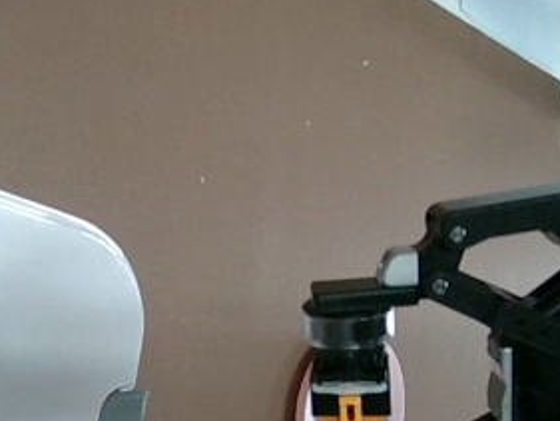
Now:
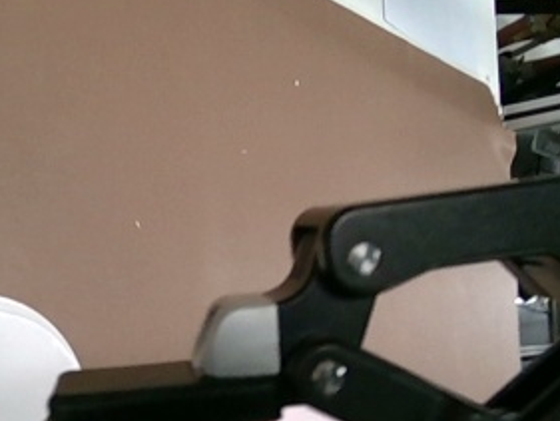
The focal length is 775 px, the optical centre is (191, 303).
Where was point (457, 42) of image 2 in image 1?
[534, 37]
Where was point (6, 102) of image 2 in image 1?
[95, 58]
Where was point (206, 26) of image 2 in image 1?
[283, 3]
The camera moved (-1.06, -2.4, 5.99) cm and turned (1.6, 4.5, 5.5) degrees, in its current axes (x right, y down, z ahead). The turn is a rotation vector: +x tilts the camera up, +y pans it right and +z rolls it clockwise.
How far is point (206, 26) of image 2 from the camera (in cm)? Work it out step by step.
Match in image 1: (283, 3)
Lens distortion: small
With the camera's turn undone = (283, 3) rotated by (-1.6, -4.5, -5.5) degrees = (194, 25)
Disparity in x = 194 - 206 = -12 px
Pixels from centre = 194 - 191 = 3 px
Depth = (focal length * move right - pixels from centre * move ahead) / disparity = (775 * (-1.06) - 3 * 5.99) / (-12) = (-821.5 - 17.97) / (-12) = -839.47 / (-12) = 70.0 cm
